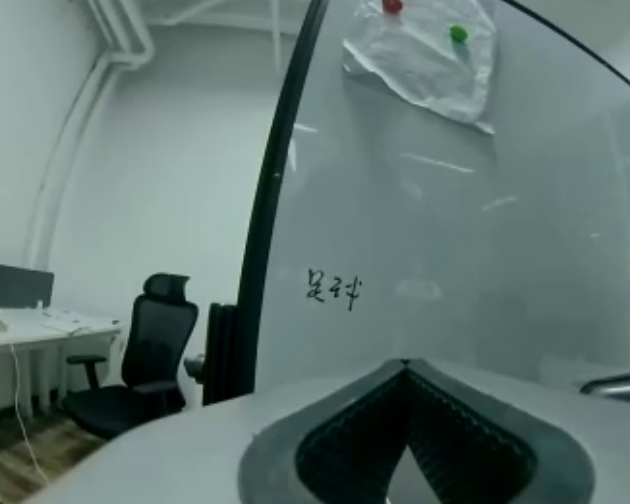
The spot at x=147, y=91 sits 2167 mm from the camera.
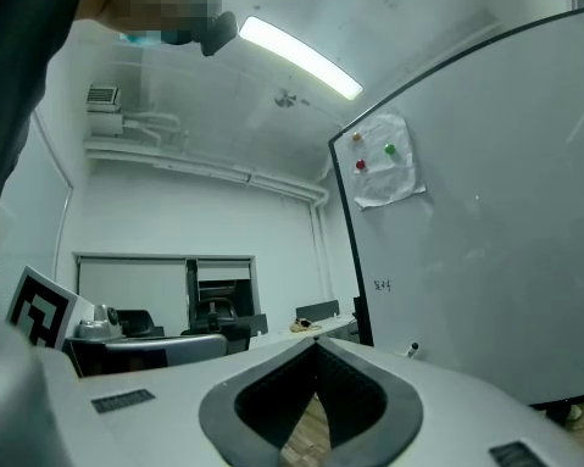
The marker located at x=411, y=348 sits 298 mm from the camera.
